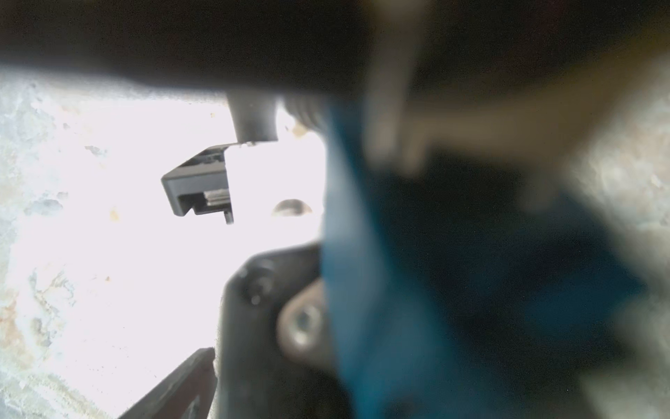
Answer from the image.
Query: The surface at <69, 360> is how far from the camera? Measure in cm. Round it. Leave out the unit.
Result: 18
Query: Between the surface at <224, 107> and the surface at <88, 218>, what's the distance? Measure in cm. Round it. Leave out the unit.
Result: 12
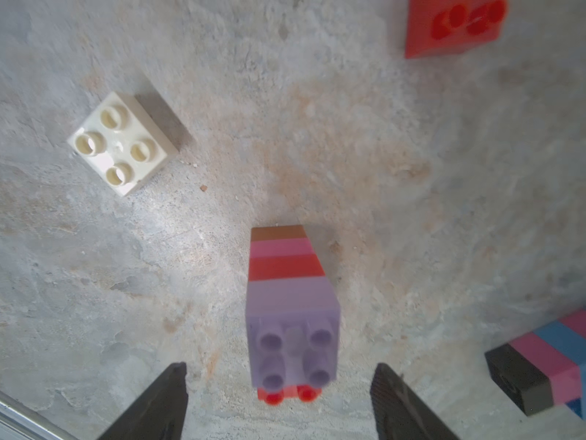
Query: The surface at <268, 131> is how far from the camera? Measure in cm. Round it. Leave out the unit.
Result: 13
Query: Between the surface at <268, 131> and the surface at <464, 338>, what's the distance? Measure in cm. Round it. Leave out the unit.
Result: 21
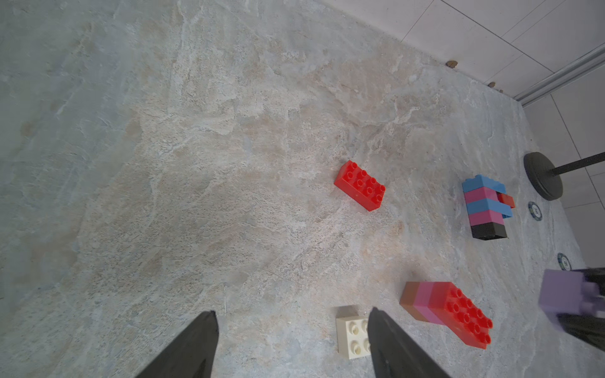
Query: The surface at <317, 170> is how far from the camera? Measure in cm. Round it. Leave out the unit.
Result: 27
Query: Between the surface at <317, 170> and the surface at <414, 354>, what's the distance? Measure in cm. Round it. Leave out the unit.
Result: 22
